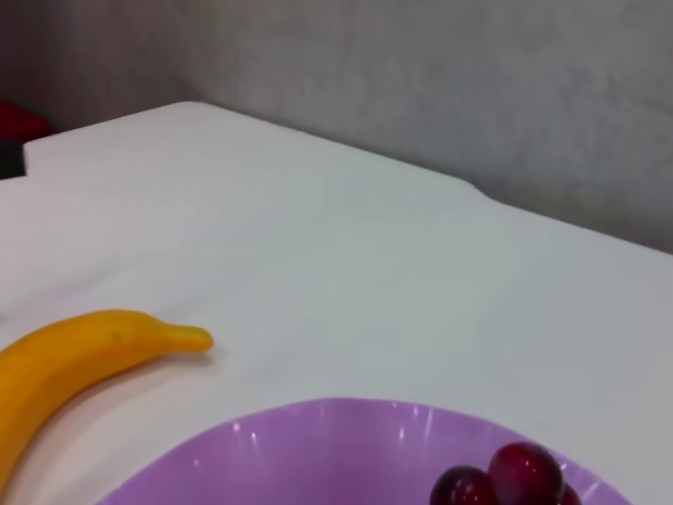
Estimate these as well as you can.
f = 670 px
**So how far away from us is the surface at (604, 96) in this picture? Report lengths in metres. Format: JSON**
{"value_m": 0.537}

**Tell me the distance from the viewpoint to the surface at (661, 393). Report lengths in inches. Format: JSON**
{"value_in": 15.0}

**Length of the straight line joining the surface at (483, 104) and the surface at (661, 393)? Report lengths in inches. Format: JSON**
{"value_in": 12.7}

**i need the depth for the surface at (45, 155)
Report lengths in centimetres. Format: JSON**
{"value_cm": 70.0}

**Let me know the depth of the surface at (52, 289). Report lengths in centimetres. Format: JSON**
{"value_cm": 46.2}

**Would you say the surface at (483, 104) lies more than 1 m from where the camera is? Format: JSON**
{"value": false}

